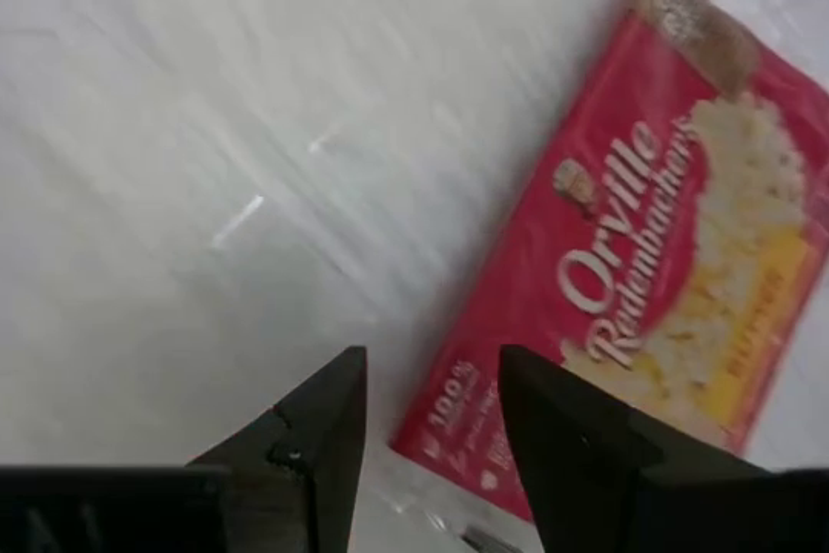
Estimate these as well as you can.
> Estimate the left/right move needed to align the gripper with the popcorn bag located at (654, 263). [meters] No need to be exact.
right: 0.06 m
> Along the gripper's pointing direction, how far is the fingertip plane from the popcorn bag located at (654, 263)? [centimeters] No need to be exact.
~3 cm
